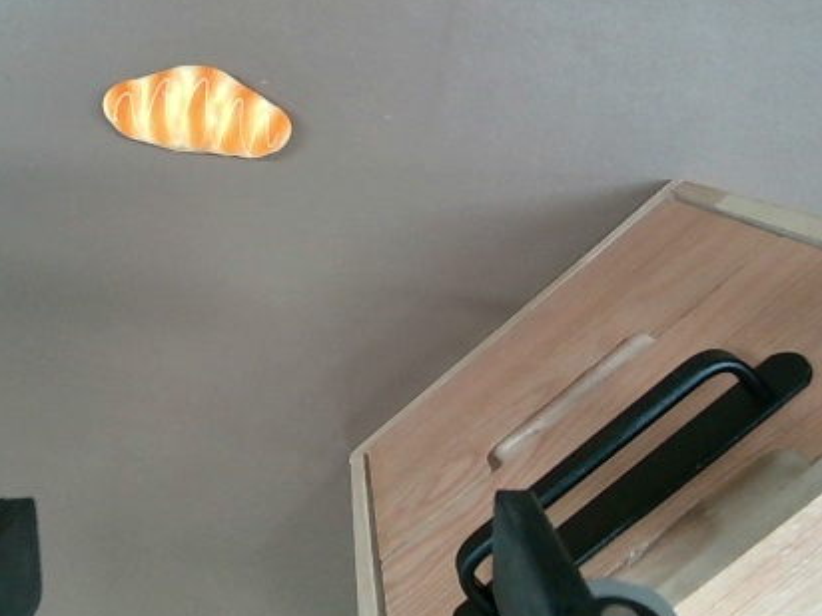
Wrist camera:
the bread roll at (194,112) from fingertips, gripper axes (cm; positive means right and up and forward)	(-7.4, +6.5, +40.4)
